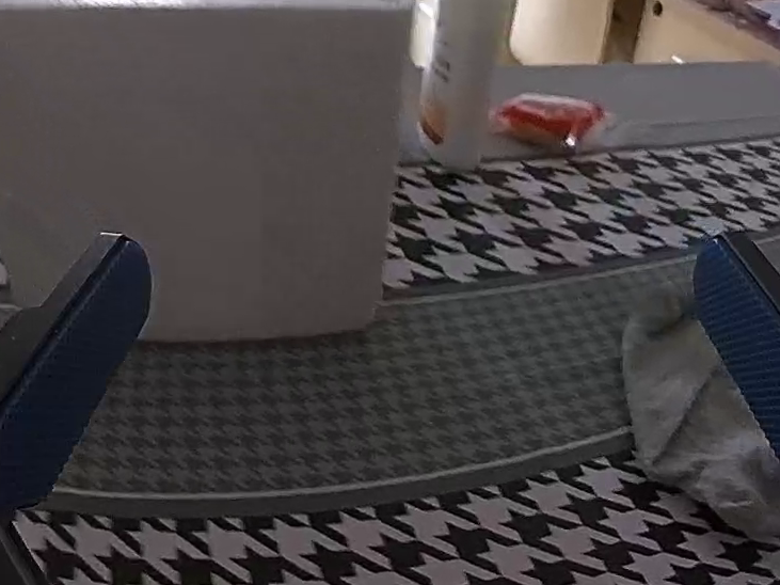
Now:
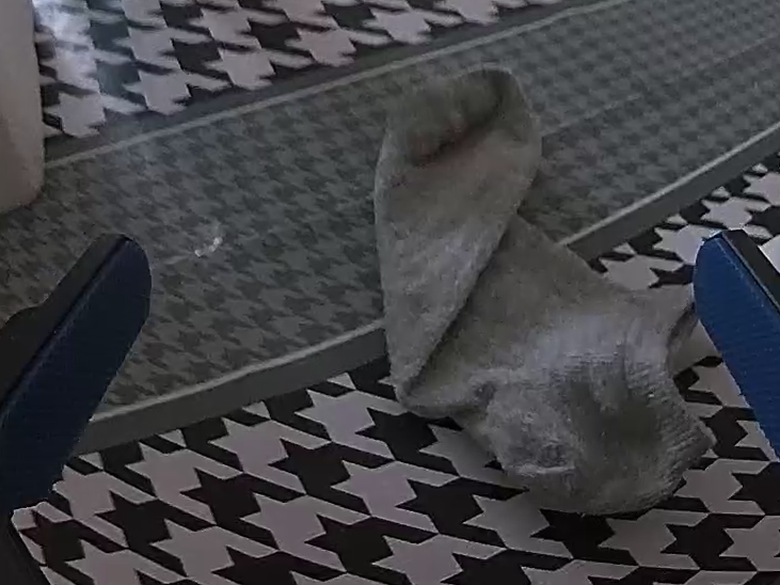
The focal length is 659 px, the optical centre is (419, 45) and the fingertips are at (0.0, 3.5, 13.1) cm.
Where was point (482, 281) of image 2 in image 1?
[693, 408]
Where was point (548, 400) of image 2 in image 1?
[737, 468]
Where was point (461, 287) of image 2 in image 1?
[683, 408]
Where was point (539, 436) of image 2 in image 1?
[734, 485]
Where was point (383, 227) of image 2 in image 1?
[629, 372]
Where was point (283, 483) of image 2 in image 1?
[567, 518]
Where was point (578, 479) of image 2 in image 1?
[754, 510]
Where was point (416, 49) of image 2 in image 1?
[635, 261]
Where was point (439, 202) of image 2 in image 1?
[666, 359]
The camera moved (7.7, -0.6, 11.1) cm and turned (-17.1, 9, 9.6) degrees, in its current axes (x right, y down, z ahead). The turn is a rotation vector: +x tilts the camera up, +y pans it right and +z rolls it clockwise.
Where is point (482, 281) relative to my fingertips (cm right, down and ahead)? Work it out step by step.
Match in image 1: (693, 408)
Lens distortion: too large to triangulate
Depth: about 17.5 cm
Right of the camera: about 1.8 cm
Down from the camera: about 6.6 cm
From the fingertips = (right, down, depth) - fingertips = (1.8, 6.6, 17.5) - (0.0, 3.5, 13.1) = (1.8, 3.1, 4.4) cm
Between the fingers? no
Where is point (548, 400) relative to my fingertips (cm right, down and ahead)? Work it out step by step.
Match in image 1: (737, 468)
Lens distortion: too large to triangulate
Depth: about 13.4 cm
Right of the camera: about 3.0 cm
Down from the camera: about 8.2 cm
From the fingertips = (right, down, depth) - fingertips = (3.0, 8.2, 13.4) - (0.0, 3.5, 13.1) = (3.0, 4.7, 0.3) cm
Between the fingers? no
